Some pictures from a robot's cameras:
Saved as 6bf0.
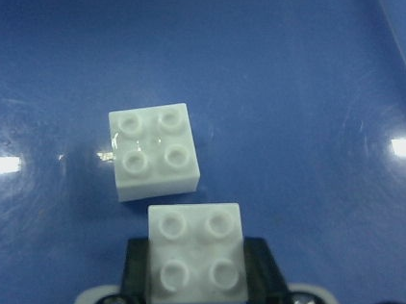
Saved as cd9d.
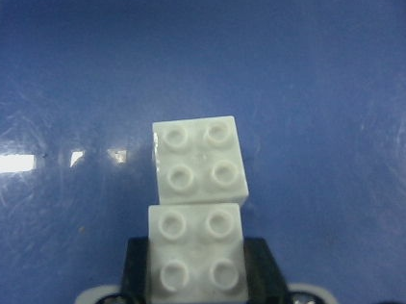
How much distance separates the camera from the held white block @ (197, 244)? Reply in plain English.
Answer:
About 14.6 centimeters.
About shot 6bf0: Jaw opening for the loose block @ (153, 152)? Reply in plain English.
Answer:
Something like 3.1 centimeters.
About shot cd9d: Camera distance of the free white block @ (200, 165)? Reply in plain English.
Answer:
Roughly 16.1 centimeters from the viewpoint.
